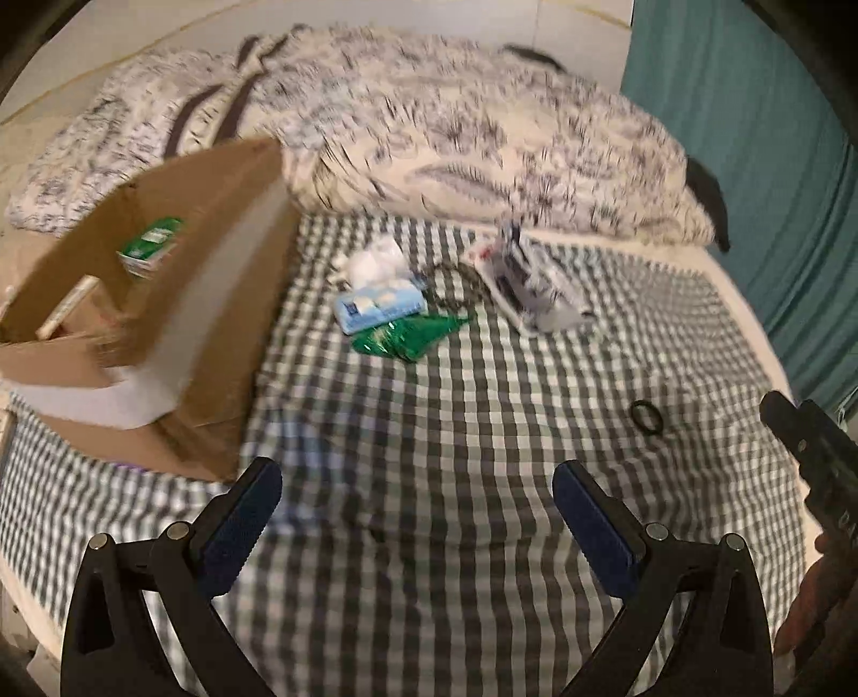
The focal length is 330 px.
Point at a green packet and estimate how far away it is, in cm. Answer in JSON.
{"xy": [412, 335], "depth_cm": 25.0}
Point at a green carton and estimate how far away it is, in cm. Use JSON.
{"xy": [152, 244], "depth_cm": 23.4}
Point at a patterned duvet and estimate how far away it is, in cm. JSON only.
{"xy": [456, 134], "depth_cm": 34.7}
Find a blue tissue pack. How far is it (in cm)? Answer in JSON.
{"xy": [377, 306], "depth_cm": 26.0}
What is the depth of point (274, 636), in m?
0.131
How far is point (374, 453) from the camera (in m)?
0.210
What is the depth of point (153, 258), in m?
0.221
